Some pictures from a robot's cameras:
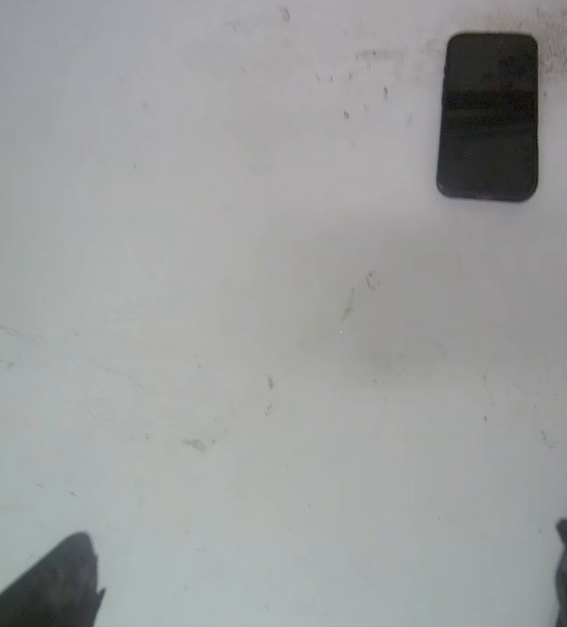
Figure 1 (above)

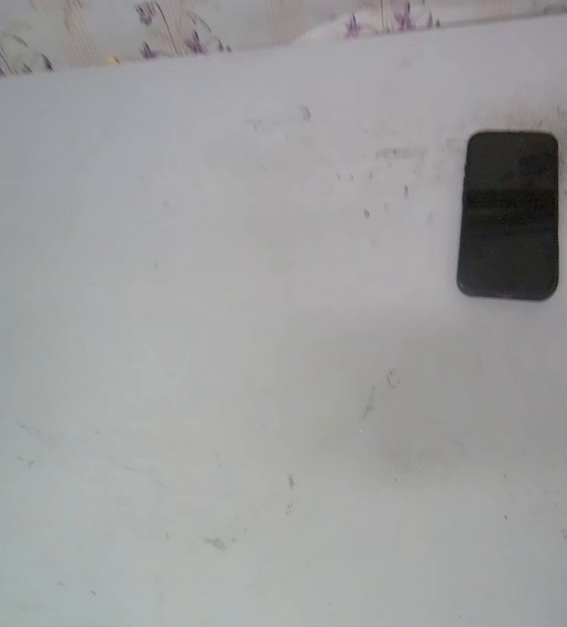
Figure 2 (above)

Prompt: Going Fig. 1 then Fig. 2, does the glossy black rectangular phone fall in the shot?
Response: yes

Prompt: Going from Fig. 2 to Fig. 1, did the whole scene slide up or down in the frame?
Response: up

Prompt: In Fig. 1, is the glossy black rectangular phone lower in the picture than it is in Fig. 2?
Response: no

